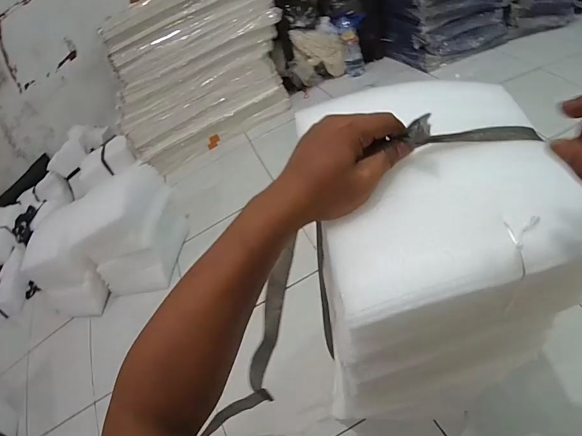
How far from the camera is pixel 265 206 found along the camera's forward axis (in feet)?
1.021

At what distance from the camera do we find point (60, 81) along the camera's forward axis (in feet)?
6.626

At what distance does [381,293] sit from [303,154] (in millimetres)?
126

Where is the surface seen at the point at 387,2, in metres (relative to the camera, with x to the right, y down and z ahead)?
(0.402, -1.055, 1.675)

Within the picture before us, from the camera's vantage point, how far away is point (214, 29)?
1.405 m

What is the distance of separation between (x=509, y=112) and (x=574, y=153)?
0.187 meters

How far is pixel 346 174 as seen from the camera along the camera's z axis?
1.004 ft

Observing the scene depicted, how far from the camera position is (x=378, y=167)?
316mm

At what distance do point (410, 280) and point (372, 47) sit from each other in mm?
1828

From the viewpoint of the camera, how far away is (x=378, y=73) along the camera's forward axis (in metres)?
1.721

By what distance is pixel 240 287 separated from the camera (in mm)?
305

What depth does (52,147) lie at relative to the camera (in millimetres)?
2121

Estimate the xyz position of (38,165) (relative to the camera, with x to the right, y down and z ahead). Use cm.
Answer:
(-150.8, -32.2, 195.5)

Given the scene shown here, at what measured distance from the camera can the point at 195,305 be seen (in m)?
0.298

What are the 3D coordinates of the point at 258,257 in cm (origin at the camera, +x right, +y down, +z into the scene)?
(-2.6, 3.0, 30.6)
